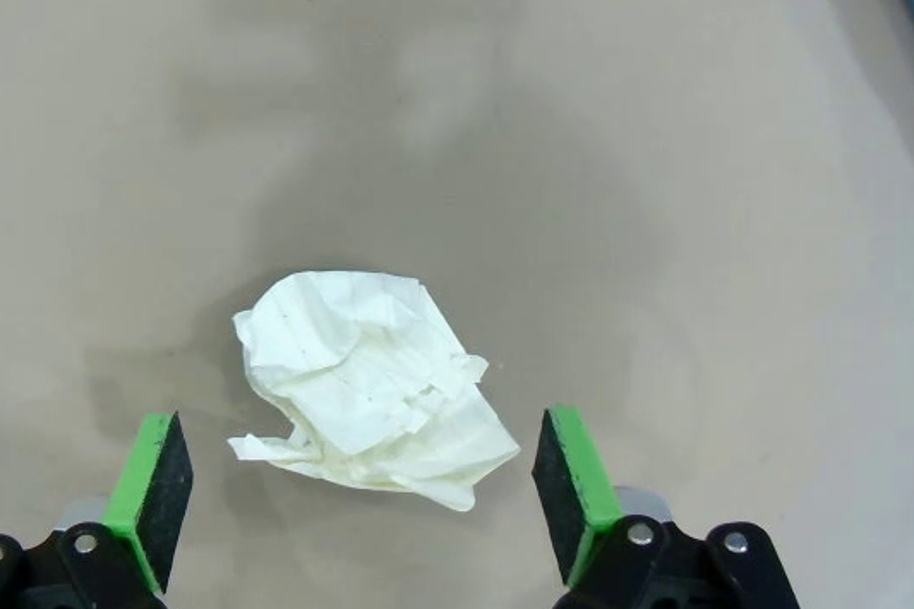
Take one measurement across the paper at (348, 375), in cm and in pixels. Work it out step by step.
Actual size ≈ 5.7 cm
Endpoints: (244, 352), (490, 407)
Apparent size = √((490 - 244)² + (407 - 352)²) = 252 px
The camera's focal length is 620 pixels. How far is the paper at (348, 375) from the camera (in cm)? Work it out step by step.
Distance = focal length · actual size / apparent size = 620 · 5.7 / 252 = 14.0 cm
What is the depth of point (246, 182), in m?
0.152
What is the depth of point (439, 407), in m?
0.132
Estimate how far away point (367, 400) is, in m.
0.132
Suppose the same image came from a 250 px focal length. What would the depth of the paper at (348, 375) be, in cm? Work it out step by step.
Distance = focal length · actual size / apparent size = 250 · 5.7 / 252 = 5.7 cm
